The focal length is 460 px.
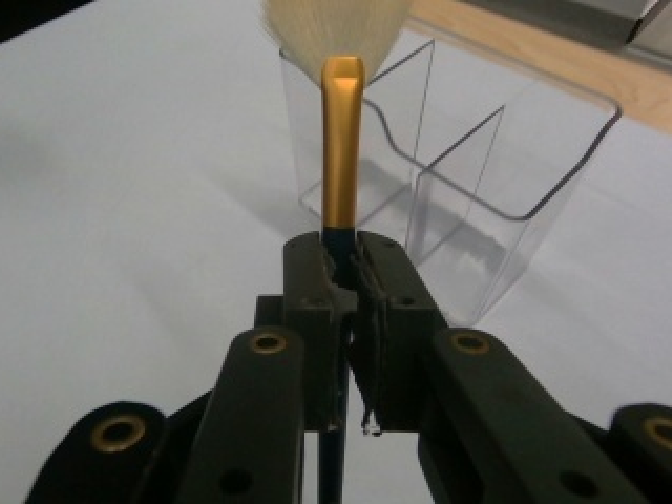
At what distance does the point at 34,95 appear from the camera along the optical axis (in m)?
0.353

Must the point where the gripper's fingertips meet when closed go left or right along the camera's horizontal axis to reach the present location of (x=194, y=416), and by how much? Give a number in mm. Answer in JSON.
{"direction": "left", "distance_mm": 19}

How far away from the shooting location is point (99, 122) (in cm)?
33.1

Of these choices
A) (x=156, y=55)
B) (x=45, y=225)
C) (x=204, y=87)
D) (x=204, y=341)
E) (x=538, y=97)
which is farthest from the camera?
(x=156, y=55)

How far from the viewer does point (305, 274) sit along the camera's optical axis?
87mm

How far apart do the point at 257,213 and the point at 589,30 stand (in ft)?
5.322

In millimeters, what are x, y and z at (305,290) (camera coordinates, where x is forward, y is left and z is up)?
(81, 6, -7)

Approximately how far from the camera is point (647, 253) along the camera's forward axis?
0.261 meters

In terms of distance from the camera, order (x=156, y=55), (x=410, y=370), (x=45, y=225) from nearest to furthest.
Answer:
(x=410, y=370), (x=45, y=225), (x=156, y=55)

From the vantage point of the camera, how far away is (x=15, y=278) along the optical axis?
253mm

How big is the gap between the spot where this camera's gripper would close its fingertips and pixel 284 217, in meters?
0.170

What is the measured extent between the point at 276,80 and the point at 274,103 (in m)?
0.028

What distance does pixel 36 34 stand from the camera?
405 millimetres

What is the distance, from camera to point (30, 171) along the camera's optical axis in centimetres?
30.4

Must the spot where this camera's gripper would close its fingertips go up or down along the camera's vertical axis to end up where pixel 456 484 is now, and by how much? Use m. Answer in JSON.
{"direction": "down", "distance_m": 0.026}

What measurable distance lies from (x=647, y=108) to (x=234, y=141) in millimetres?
307

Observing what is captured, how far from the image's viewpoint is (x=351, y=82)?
8.5 centimetres

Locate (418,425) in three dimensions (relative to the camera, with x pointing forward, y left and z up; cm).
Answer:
(7.8, -1.4, -2.9)

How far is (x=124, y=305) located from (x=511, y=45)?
1.249 feet

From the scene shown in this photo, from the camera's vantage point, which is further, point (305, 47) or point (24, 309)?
point (24, 309)

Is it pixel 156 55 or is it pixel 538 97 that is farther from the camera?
pixel 156 55

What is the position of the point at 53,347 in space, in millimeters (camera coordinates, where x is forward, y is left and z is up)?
(229, 149, -51)

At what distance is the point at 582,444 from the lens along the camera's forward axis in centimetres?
5.4

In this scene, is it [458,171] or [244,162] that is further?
[244,162]

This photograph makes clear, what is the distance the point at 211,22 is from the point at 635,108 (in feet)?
1.168

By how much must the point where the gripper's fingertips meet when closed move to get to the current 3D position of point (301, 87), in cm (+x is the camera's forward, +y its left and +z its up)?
(9.2, 1.4, 8.1)

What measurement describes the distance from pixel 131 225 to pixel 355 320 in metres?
0.231
